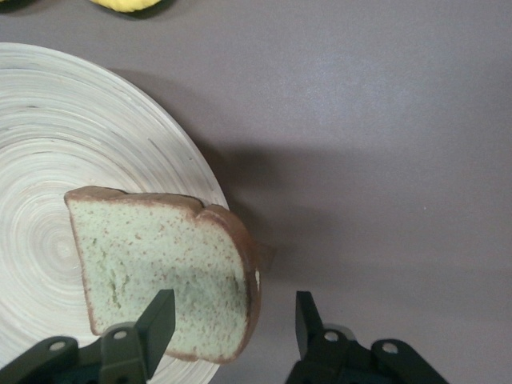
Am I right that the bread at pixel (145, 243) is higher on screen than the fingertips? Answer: yes
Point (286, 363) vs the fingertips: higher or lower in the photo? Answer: lower
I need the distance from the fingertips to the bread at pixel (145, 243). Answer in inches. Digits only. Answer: 3.0
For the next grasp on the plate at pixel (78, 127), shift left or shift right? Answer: left
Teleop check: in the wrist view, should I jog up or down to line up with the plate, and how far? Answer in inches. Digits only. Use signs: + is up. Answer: 3.9
